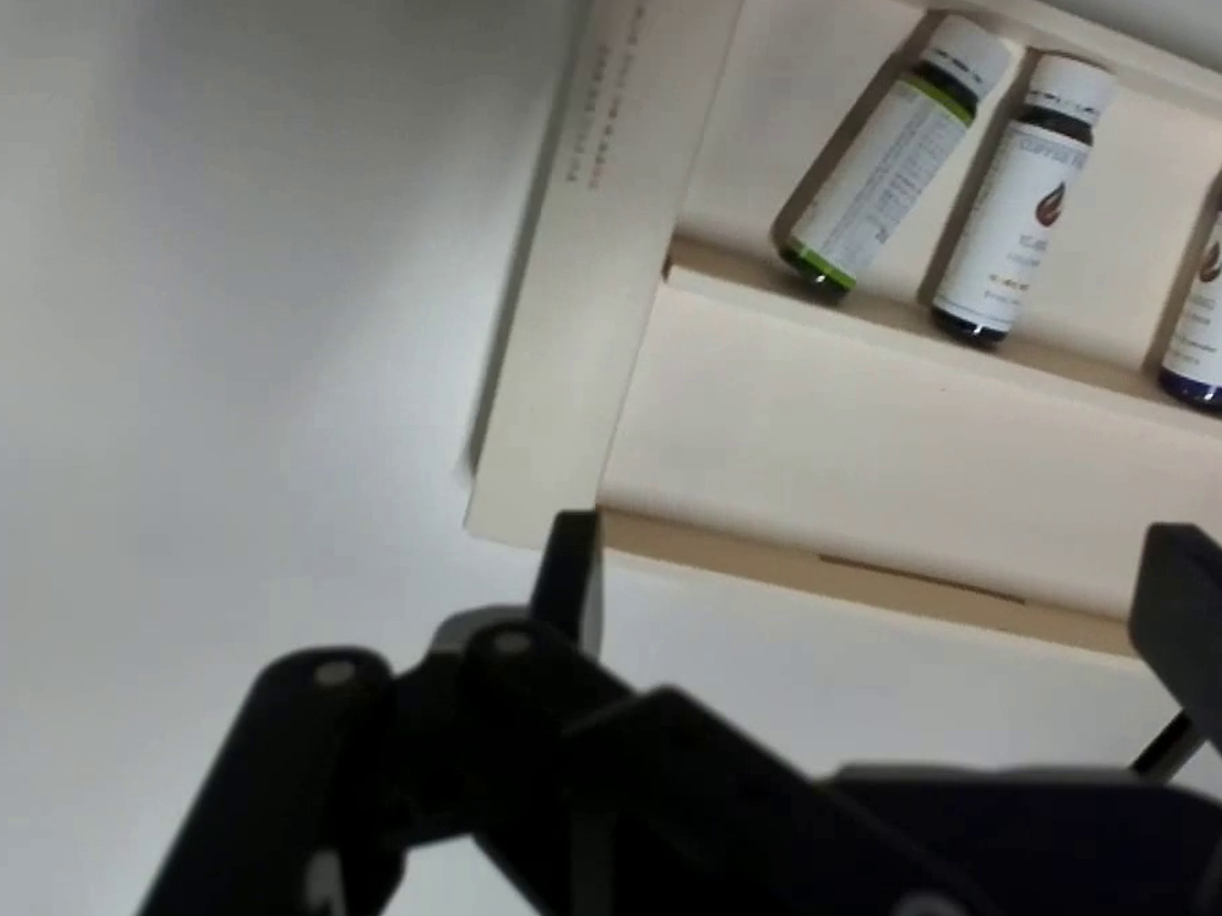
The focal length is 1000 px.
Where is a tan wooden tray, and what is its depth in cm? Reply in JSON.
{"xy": [553, 356], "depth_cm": 27.6}
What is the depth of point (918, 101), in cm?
26.5
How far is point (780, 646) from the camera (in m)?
0.357
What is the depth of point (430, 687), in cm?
11.4
